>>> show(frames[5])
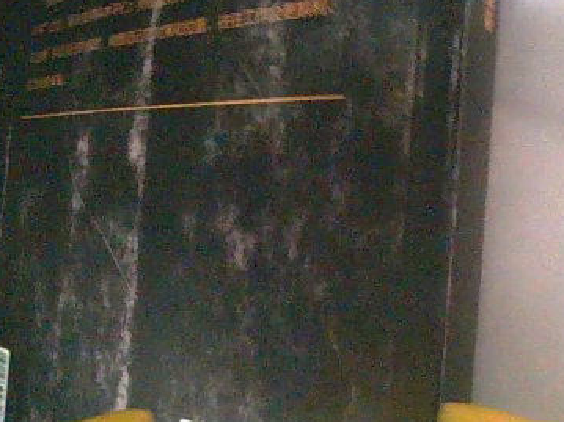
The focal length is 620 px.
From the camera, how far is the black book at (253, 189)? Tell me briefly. Looks like 0.117 m.
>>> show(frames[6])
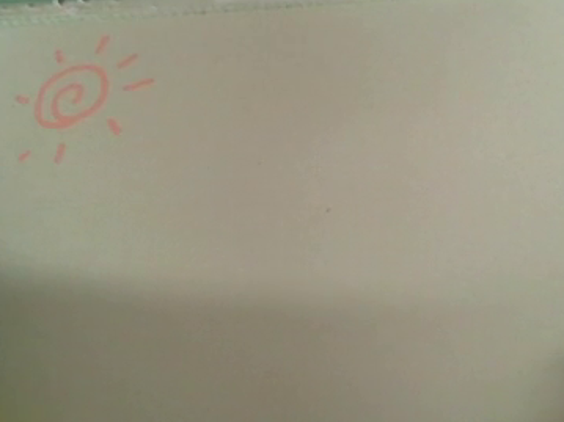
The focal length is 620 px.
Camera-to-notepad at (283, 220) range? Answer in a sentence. The camera is 0.079 m from the notepad at (283, 220).
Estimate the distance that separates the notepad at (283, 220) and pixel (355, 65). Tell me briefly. ~0.023 m
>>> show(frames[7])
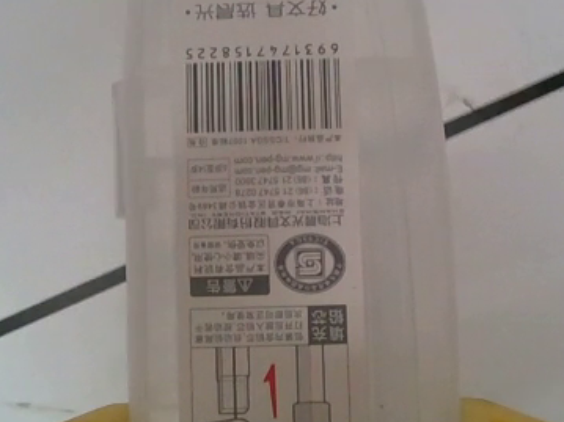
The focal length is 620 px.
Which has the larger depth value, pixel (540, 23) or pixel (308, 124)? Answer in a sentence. Pixel (540, 23) is further away.
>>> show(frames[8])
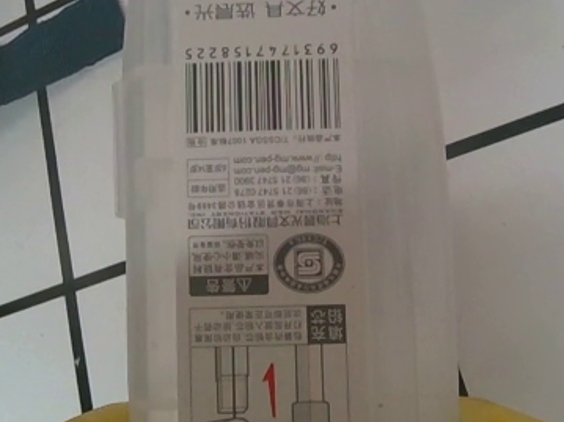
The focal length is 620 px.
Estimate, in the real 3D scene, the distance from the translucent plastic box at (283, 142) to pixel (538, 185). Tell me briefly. Approximately 0.097 m.
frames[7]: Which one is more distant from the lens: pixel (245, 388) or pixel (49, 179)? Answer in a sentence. It would be pixel (49, 179).
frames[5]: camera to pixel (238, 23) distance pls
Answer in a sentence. It's 0.126 m away.
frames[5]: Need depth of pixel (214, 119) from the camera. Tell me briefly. Roughly 0.126 m.
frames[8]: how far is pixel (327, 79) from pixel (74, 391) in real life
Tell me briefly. Somewhere around 0.138 m.
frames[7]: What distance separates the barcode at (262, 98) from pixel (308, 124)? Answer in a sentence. The distance is about 0.007 m.
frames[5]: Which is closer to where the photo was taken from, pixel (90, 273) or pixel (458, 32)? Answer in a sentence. Pixel (458, 32) is in front.
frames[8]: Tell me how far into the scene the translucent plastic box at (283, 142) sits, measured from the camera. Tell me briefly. Close to 0.076 m.
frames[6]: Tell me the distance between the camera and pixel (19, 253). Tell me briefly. Looks like 0.082 m.
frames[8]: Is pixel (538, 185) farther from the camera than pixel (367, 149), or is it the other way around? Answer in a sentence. Pixel (538, 185), it's more distant.
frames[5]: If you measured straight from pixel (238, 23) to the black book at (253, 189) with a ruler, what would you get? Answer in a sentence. That's roughly 0.035 m.
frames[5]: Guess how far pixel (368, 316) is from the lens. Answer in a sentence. It's 0.100 m away.
